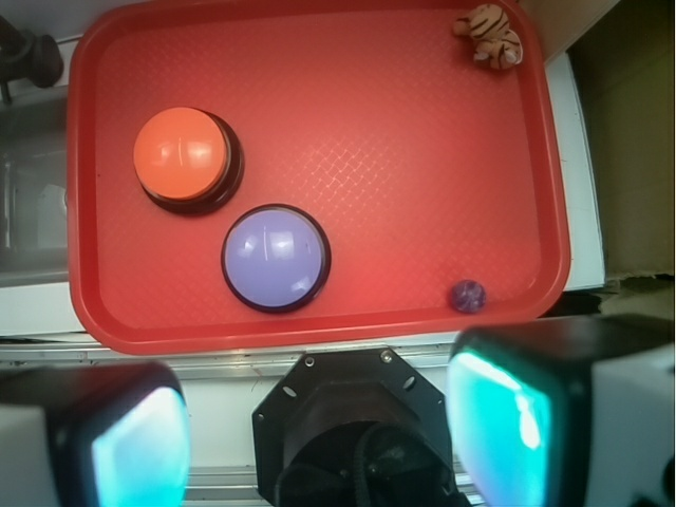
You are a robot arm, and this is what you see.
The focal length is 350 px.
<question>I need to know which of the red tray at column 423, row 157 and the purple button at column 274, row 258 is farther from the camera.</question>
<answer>The red tray.</answer>
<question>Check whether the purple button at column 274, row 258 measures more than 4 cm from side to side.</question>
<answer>Yes.</answer>
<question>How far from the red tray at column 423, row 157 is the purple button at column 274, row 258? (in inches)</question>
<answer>6.1 in.</answer>
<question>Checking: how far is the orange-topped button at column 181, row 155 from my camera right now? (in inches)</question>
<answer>10.1 in.</answer>
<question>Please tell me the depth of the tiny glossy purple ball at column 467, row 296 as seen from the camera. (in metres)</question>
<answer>0.267 m.</answer>
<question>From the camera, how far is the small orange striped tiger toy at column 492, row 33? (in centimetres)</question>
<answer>26.0 cm.</answer>
